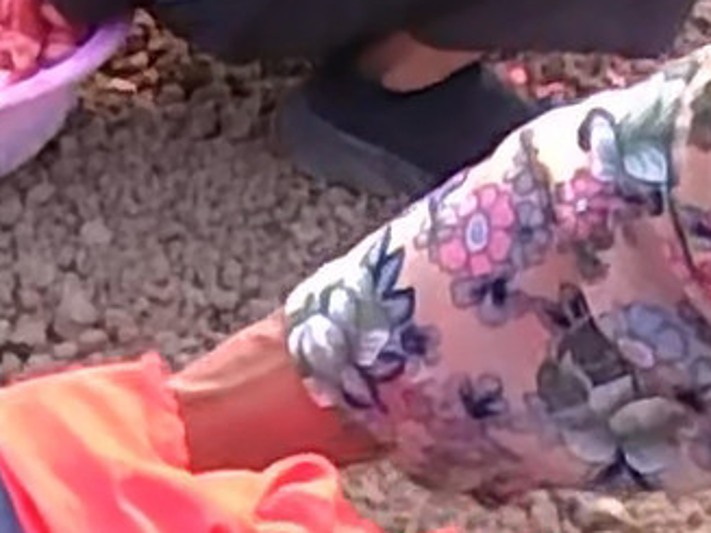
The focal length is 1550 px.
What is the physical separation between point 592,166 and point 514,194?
27 millimetres

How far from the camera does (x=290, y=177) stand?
1.169m

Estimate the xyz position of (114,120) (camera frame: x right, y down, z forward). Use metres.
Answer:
(-0.193, -0.116, 1.222)

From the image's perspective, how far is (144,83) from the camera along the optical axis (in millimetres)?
1255

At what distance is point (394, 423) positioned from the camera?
47.0cm

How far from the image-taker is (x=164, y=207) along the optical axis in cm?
113.6

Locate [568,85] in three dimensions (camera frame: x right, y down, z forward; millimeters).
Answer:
(181, -154, 1325)

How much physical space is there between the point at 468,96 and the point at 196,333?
0.920 feet

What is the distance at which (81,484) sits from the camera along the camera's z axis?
342mm

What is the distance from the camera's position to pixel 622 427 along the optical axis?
448mm

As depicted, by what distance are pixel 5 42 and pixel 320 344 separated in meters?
0.740

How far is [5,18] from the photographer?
115.9cm

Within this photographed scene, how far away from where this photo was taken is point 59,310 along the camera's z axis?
104.0 centimetres

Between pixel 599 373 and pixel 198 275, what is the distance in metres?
0.665

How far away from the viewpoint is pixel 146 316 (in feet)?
3.447

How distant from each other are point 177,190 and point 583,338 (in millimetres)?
736

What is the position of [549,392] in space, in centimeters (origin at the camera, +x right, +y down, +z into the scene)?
(5.5, 3.5, 45.0)
